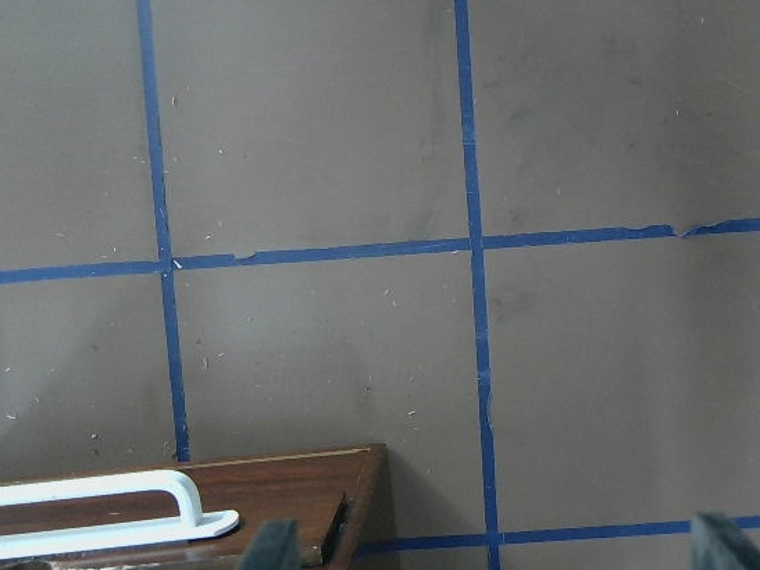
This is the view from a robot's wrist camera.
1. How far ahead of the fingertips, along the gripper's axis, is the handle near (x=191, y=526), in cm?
20.7 cm.
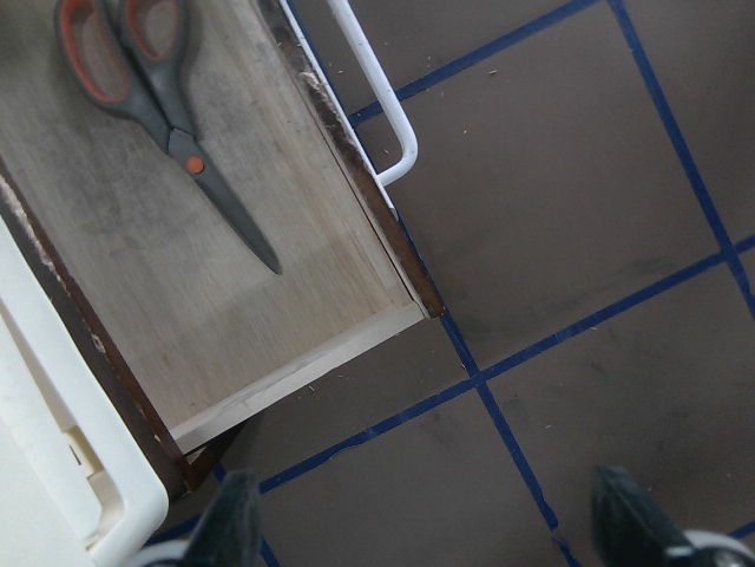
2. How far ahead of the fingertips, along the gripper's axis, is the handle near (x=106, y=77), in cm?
18.2 cm.
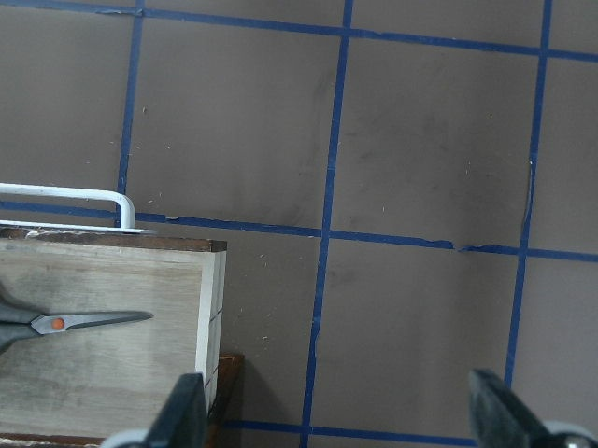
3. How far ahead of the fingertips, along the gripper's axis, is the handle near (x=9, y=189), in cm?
21.0 cm.
